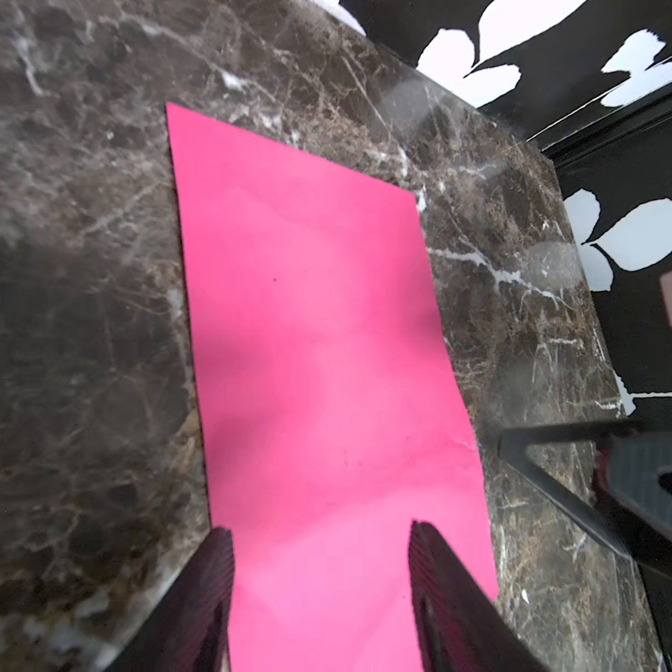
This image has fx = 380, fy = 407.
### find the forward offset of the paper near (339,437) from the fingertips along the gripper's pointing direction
50 mm

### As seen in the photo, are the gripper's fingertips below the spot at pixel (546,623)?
no

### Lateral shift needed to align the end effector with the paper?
9 mm right

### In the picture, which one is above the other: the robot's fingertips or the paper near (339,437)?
the paper near (339,437)

